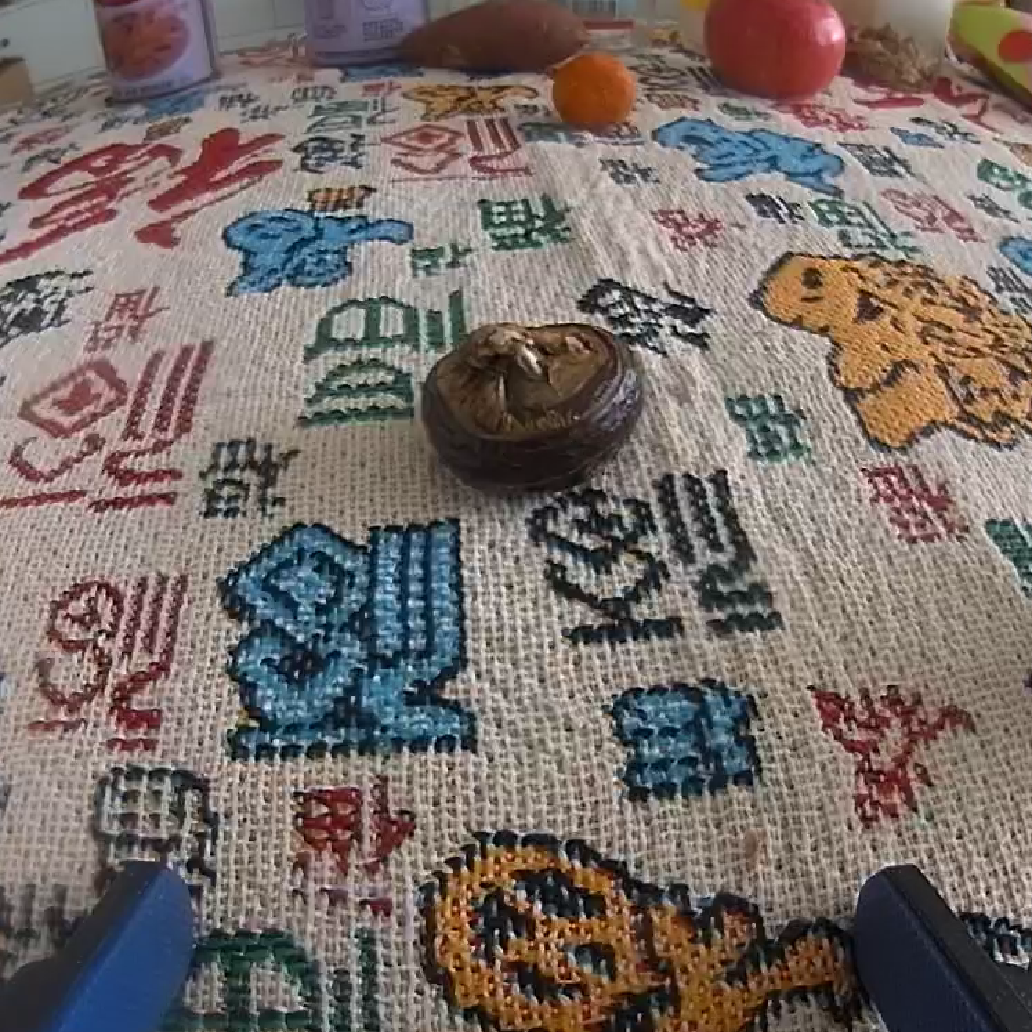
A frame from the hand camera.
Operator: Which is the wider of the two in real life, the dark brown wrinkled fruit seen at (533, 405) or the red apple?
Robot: the red apple
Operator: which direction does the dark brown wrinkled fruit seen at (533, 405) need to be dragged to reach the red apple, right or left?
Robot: right
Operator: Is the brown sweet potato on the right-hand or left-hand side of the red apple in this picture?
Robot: left
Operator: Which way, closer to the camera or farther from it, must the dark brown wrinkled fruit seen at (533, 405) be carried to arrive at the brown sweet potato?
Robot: farther
